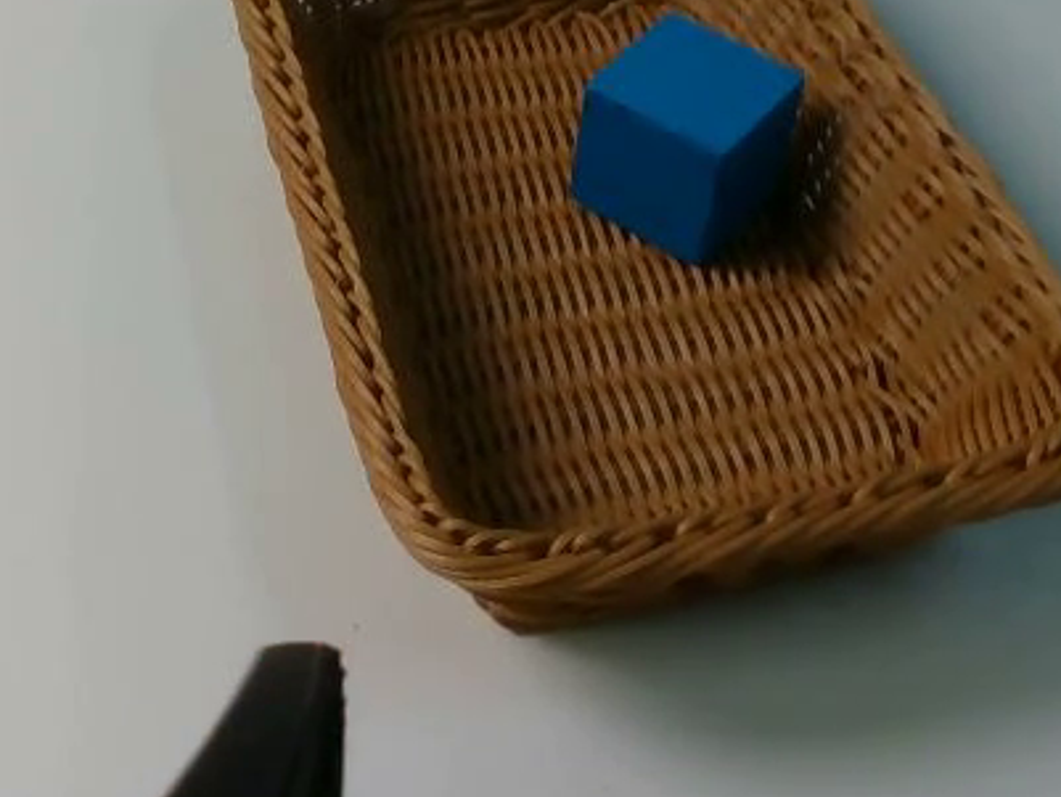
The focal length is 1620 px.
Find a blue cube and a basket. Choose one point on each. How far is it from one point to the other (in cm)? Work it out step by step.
Blue cube: pixel (686, 128), depth ≈ 49.1 cm
Basket: pixel (604, 430), depth ≈ 48.3 cm
Offset across the image ≈ 9.4 cm
Depth offset = 49.1 − 48.3 = 0.8 cm
Straight-line distance = √(offset across the image² + depth offset²) = √(9.4² + 0.8²) = 9.4 cm
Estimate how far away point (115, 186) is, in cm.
55.8
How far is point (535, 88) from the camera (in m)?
0.586
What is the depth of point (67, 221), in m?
0.547
